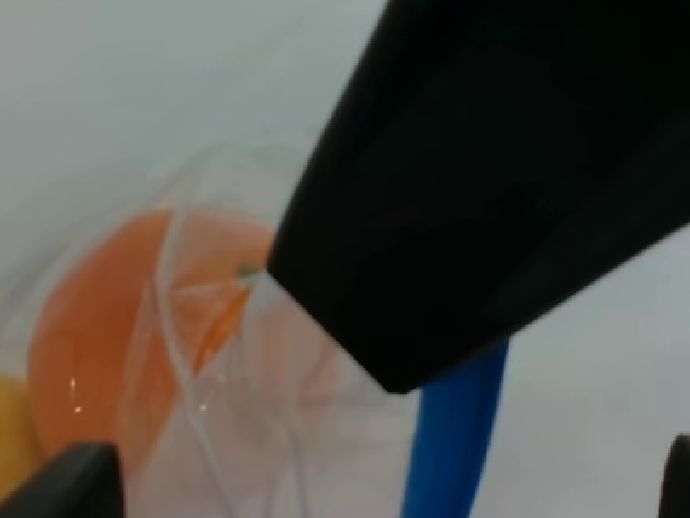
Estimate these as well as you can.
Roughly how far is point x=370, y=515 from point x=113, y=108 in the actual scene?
17 cm
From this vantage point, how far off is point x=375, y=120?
9 cm
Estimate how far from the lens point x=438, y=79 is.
9 cm
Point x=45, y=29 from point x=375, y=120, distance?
33 cm
